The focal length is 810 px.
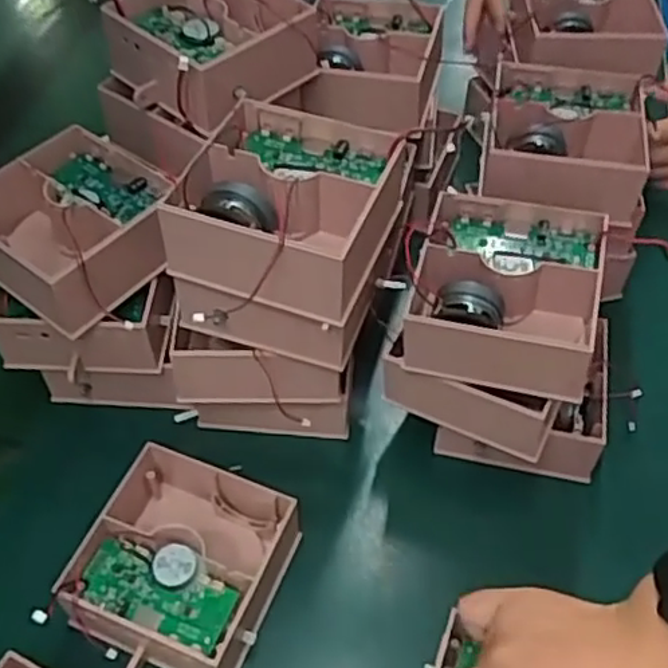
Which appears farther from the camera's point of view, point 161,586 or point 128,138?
point 128,138

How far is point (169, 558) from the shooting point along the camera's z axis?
1.517 feet

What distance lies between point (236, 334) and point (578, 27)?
1.140 feet

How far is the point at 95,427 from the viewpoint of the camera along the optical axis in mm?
562

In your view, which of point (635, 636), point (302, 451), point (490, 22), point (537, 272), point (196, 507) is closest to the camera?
point (635, 636)

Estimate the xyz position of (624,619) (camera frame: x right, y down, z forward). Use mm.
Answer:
(128, 125, 364)

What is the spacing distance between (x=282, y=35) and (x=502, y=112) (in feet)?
0.493

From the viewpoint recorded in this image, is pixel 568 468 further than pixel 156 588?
Yes

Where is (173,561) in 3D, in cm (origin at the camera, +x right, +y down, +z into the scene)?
(-8.9, 12.6, 46.1)

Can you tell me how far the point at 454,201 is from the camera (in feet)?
1.593

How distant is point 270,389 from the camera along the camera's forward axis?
494 millimetres

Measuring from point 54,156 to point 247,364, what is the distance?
7.52 inches

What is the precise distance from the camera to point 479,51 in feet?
2.219

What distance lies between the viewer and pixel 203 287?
44.1 centimetres

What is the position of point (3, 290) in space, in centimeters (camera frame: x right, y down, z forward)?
(-20.2, -2.7, 49.8)

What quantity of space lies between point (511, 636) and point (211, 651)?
0.160 m

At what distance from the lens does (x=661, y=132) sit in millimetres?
623

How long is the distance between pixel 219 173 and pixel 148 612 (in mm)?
238

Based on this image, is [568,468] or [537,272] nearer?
[537,272]

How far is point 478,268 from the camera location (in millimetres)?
453

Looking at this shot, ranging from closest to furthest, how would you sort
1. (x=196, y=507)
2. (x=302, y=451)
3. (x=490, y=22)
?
(x=196, y=507)
(x=302, y=451)
(x=490, y=22)

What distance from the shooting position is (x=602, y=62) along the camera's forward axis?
1.957 feet

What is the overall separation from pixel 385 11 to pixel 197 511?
39.3 cm
